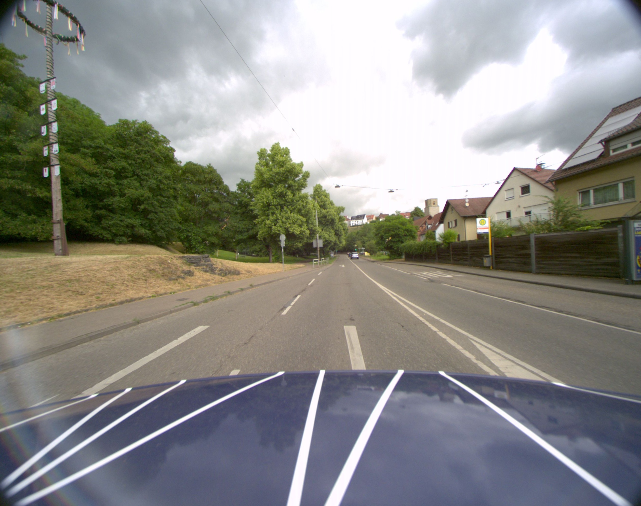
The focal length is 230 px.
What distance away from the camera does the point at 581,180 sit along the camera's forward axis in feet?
54.5

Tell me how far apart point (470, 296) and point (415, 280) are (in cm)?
511

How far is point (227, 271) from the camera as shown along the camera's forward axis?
13.7 m

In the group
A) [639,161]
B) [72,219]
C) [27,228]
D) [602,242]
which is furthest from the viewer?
[72,219]

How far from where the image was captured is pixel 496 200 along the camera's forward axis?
30.5 metres

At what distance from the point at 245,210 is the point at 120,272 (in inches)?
1386

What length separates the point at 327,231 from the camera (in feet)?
144

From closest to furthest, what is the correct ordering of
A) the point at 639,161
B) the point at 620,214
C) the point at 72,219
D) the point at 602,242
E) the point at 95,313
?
the point at 95,313
the point at 602,242
the point at 639,161
the point at 620,214
the point at 72,219

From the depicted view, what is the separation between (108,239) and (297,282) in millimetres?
22148

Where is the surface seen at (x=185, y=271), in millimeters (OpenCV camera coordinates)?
(-6605, 927, 11425)

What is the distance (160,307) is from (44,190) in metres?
20.2

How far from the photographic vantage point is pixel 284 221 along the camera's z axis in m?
26.3

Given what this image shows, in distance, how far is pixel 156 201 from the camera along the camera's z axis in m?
28.1

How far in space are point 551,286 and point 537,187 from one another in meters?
24.2

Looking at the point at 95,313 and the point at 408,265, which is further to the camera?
the point at 408,265

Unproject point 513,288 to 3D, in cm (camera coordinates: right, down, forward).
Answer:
(821, 152, 975)

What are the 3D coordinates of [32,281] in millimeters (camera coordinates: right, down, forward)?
(-8935, 881, 7308)

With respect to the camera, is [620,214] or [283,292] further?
[620,214]

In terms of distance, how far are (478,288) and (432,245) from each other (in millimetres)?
14887

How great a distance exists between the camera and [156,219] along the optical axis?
1062 inches

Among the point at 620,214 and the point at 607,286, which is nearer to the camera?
the point at 607,286

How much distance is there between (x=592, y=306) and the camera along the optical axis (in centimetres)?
657

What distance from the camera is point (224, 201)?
42.3 metres
